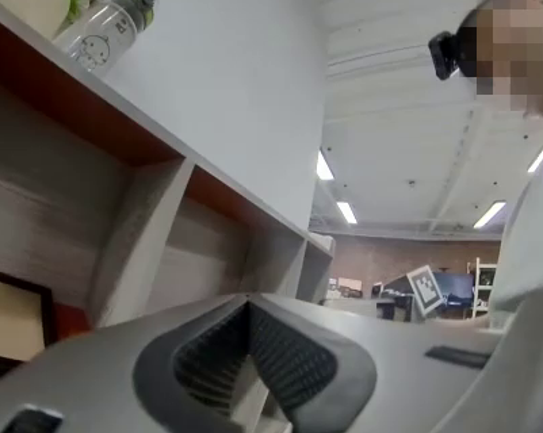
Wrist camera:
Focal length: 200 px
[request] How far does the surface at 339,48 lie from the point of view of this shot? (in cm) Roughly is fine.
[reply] The camera is 128 centimetres from the surface at 339,48.
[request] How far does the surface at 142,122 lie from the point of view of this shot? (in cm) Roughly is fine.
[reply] The camera is 13 centimetres from the surface at 142,122.
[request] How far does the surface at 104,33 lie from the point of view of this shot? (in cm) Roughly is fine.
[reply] The camera is 12 centimetres from the surface at 104,33.
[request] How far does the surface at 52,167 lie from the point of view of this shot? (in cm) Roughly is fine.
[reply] The camera is 14 centimetres from the surface at 52,167.
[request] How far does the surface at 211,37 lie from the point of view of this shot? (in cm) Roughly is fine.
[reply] The camera is 33 centimetres from the surface at 211,37.
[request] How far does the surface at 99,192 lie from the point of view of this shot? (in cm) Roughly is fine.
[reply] The camera is 19 centimetres from the surface at 99,192.
